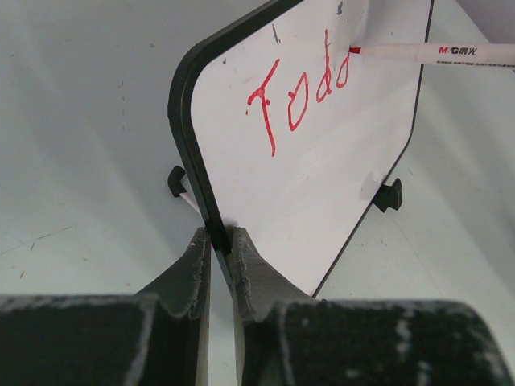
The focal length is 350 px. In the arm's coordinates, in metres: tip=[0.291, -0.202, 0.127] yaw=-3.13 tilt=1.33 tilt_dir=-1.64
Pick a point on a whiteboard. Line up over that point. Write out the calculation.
Whiteboard: at (293, 110)
Spot straight below the gripper: (173, 288)
Offset right in the picture ≈ 0.024 m
Offset up in the picture ≈ 0.054 m
Picture right, in the arm's axes = (cos(yaw), sin(yaw)) = (cos(-3.13), sin(-3.13)) = (-1.000, -0.012)
Picture up, in the arm's axes = (-sin(yaw), cos(yaw)) = (0.012, -1.000)
Move = offset right · picture right + offset up · picture up = 0.024 · (-1.000, -0.012) + 0.054 · (0.012, -1.000) = (-0.023, -0.054) m
Goal = tip + move = (0.291, -0.202) + (-0.023, -0.054) = (0.268, -0.256) m
Distance to move = √((-0.023)² + (-0.054)²) = 0.059 m
Lined up before moving (within 0.02 m)? 0.059 ≥ 0.02, so no
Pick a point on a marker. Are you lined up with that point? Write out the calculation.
Marker: at (475, 55)
Spot straight below the gripper: (173, 288)
Offset right in the picture ≈ 0.096 m
Offset up in the picture ≈ 0.074 m
Picture right, in the arm's axes = (cos(yaw), sin(yaw)) = (cos(-3.13), sin(-3.13)) = (-1.000, -0.012)
Picture up, in the arm's axes = (-sin(yaw), cos(yaw)) = (0.012, -1.000)
Move = offset right · picture right + offset up · picture up = 0.096 · (-1.000, -0.012) + 0.074 · (0.012, -1.000) = (-0.095, -0.075) m
Goal = tip + move = (0.291, -0.202) + (-0.095, -0.075) = (0.196, -0.277) m
Distance to move = √((-0.095)² + (-0.075)²) = 0.121 m
Lined up (within 0.02 m)? 0.121 ≥ 0.02, so no
